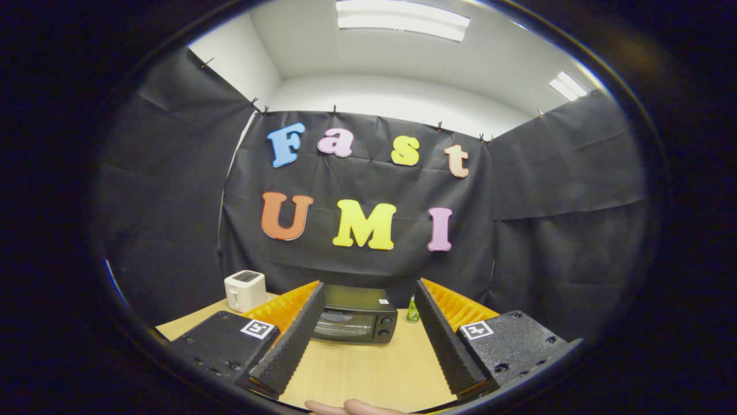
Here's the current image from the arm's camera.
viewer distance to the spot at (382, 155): 46 inches
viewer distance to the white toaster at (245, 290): 20 inches
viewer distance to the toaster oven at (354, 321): 19 inches
